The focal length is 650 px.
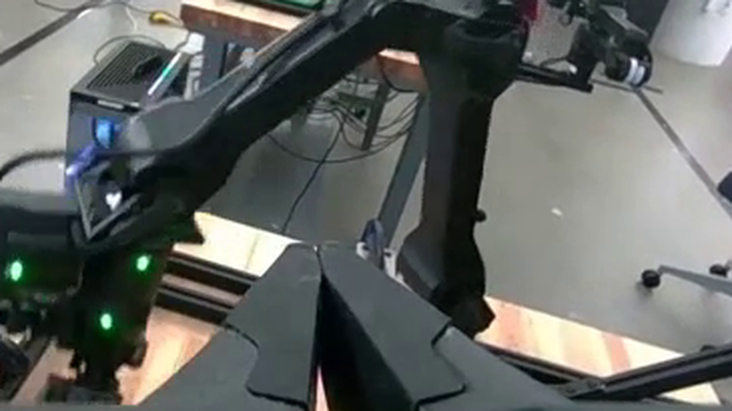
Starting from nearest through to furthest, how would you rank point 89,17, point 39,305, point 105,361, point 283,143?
point 39,305 → point 105,361 → point 283,143 → point 89,17

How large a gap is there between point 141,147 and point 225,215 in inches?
68.96

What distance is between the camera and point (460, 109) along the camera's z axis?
51.6 centimetres

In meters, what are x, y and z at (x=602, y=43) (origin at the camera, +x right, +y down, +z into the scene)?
(0.549, -0.386, 1.608)

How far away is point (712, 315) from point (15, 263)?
2.725 meters

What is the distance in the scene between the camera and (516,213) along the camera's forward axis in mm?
2880

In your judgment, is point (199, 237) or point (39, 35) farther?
point (39, 35)

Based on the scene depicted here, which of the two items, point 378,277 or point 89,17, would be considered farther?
point 89,17

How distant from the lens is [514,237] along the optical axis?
2.720 meters

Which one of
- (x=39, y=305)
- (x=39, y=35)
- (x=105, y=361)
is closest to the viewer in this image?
(x=39, y=305)

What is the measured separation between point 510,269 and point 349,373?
250.0 cm

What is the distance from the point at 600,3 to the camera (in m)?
1.673

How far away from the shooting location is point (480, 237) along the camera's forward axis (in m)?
2.637

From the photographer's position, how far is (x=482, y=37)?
1.516 ft

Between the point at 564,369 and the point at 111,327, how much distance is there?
1.671 ft

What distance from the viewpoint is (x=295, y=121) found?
282.6cm

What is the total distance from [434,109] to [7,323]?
14.40 inches

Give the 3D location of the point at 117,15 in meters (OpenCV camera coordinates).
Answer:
(-1.441, -1.107, 3.547)

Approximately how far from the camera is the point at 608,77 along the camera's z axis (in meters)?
1.534

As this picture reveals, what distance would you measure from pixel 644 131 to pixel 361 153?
86.96 inches

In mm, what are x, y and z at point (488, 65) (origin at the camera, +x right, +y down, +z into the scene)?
(85, -101, 476)

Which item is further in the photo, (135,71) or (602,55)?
(135,71)

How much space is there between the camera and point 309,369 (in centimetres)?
6.6
